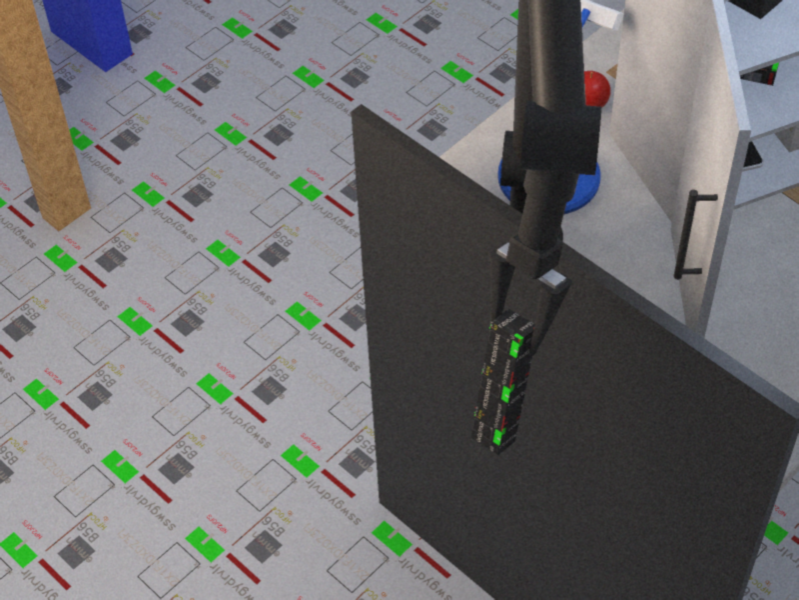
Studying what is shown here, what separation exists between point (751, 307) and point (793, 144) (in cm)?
29.8

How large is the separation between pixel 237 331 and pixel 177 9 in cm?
101.1

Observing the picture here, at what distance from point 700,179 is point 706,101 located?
0.109m

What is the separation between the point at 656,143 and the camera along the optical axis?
219.8cm

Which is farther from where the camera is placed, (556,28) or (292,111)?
(292,111)

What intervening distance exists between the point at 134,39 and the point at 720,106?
2.199 meters

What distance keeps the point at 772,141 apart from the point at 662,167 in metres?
0.223

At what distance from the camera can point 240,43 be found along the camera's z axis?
372.8 cm

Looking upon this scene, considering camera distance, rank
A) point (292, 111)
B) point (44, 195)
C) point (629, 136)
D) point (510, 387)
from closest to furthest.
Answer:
1. point (510, 387)
2. point (629, 136)
3. point (44, 195)
4. point (292, 111)

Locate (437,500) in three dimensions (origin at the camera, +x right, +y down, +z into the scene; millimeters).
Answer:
(68, 355, 2728)

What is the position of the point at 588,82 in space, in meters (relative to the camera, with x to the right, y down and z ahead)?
(0.288, -0.331, 2.341)

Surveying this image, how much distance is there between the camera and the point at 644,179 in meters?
2.282

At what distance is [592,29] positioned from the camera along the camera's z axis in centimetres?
372.6

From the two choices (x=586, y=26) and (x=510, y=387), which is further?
(x=586, y=26)

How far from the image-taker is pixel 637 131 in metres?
2.247

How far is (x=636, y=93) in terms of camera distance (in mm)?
2206

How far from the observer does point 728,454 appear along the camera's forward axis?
1937 millimetres

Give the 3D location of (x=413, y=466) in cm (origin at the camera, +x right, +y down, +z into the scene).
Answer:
(2.6, 29.3, 271.2)

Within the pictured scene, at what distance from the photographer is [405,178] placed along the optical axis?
6.896ft

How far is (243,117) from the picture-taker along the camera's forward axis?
3578mm

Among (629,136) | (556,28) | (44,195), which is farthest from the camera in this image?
(44,195)

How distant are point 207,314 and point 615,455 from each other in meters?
1.306
